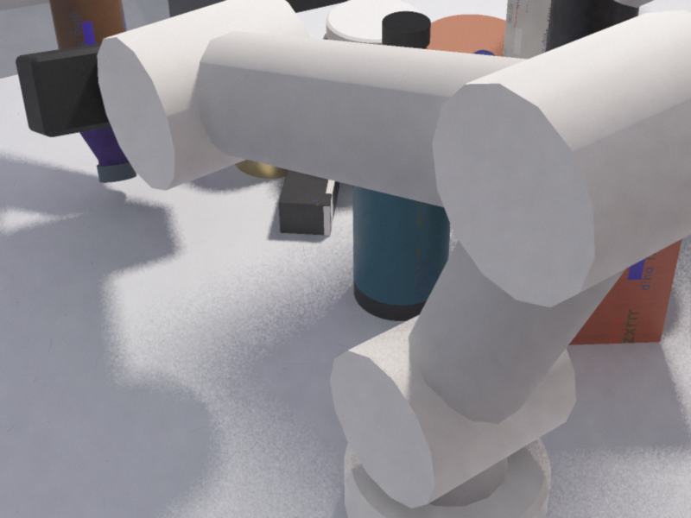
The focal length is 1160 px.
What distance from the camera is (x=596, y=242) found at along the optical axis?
1.336 ft

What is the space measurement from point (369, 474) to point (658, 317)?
0.253 m

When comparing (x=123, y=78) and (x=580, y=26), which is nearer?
(x=123, y=78)

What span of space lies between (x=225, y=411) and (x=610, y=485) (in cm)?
24.4

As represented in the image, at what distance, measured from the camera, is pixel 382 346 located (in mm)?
596

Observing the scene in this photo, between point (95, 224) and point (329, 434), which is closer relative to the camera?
point (329, 434)

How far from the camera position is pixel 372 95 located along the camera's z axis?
51.5cm

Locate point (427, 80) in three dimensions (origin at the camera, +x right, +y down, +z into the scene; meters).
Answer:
(0.035, -0.076, 0.496)

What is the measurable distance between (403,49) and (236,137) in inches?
4.61

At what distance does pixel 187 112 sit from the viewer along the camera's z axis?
0.618 m

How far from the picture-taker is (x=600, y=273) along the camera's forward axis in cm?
42.4

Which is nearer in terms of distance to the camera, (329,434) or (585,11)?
(329,434)

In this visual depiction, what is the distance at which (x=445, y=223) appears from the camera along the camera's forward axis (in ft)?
2.556

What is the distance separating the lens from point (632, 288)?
0.761 metres

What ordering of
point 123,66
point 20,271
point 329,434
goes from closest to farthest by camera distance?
point 123,66
point 329,434
point 20,271

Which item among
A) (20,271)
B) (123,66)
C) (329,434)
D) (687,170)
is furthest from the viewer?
(20,271)

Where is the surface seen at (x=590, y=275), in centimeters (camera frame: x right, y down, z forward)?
(8.9, 0.6, 41.9)

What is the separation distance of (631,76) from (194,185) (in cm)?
57.3

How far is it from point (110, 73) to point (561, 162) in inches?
13.18

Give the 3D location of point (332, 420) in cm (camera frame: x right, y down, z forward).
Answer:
(-0.8, 10.3, 73.8)

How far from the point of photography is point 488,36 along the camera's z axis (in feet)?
3.738

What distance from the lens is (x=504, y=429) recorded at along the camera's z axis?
597mm

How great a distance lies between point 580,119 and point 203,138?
27.4 centimetres
